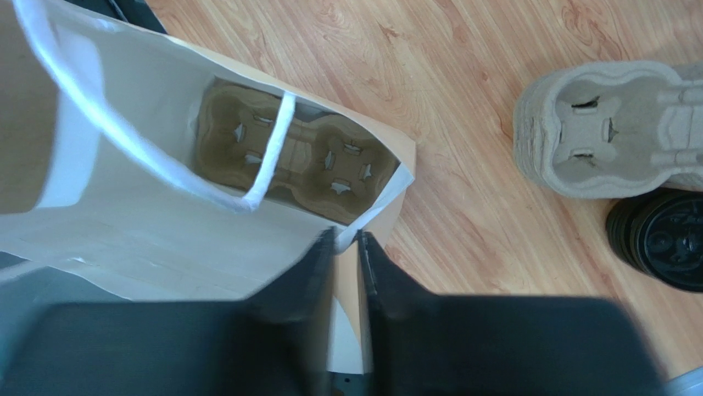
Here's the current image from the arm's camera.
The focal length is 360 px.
the spot at pixel (602,231) depth value: 39 centimeters
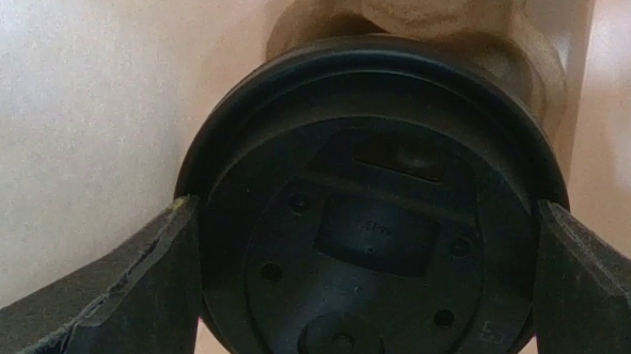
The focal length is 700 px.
the spot at pixel (89,180) depth value: 21 centimeters
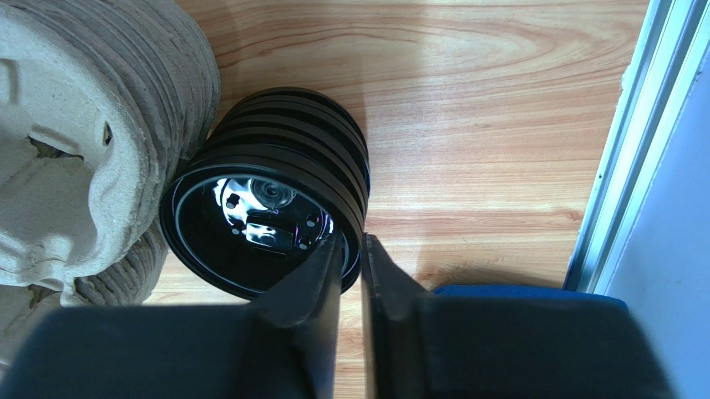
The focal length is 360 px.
the spot at pixel (354,36) depth value: 19 centimeters
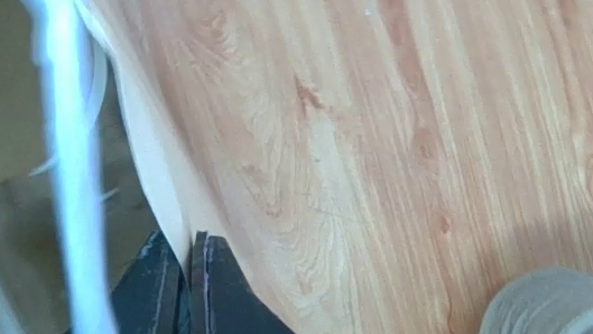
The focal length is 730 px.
the spot at pixel (194,18) depth value: 41 centimeters
